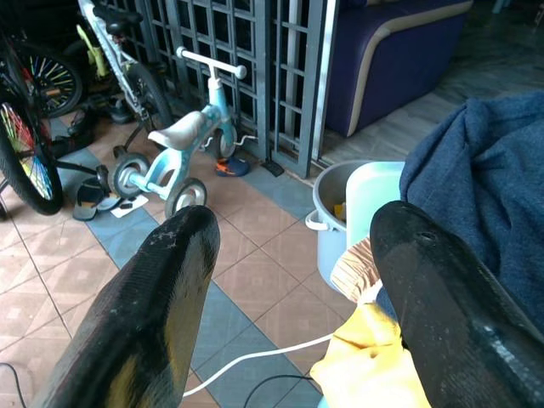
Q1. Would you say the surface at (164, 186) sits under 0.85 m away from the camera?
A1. No

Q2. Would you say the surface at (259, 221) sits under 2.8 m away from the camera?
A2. Yes

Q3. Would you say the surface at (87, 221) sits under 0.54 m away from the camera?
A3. No

